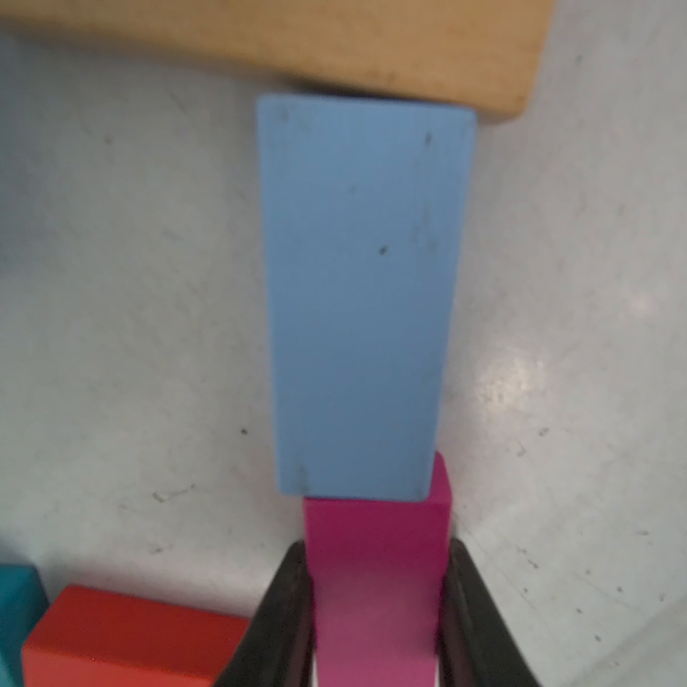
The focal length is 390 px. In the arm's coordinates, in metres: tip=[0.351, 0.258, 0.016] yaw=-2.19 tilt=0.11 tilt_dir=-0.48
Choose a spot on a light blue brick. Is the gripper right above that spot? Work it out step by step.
Light blue brick: pixel (358, 296)
Where the gripper would land: (384, 563)
Gap right in the image ≈ -0.005 m
Gap up in the image ≈ 0.067 m
Image right, in the arm's axes = (cos(yaw), sin(yaw)) = (cos(-2.19), sin(-2.19)) = (-0.580, -0.814)
Image up, in the arm's axes = (-sin(yaw), cos(yaw)) = (0.814, -0.580)
Move = gap right × image right + gap up × image up = -0.005 × (-0.580, -0.814) + 0.067 × (0.814, -0.580) = (0.057, -0.035) m
Target = tip + move = (0.351, 0.258) + (0.057, -0.035) = (0.408, 0.223) m
Distance to move = √(0.057² + (-0.035)²) = 0.067 m
Lined up (within 0.02 m)? 0.067 ≥ 0.02, so no
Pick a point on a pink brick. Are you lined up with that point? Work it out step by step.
Pink brick: pixel (377, 571)
Where the gripper would land: (384, 563)
Gap right in the image ≈ -0.001 m
Gap up in the image ≈ 0.012 m (measured in the arm's xy plane; from this camera angle, the point appears below the landing spot)
Image right, in the arm's axes = (cos(yaw), sin(yaw)) = (cos(-2.19), sin(-2.19)) = (-0.580, -0.814)
Image up, in the arm's axes = (-sin(yaw), cos(yaw)) = (0.814, -0.580)
Move = gap right × image right + gap up × image up = -0.001 × (-0.580, -0.814) + 0.012 × (0.814, -0.580) = (0.010, -0.006) m
Target = tip + move = (0.351, 0.258) + (0.010, -0.006) = (0.361, 0.252) m
Distance to move = √(0.010² + (-0.006)²) = 0.012 m
Lined up (within 0.02 m)? 0.012 < 0.02, so yes
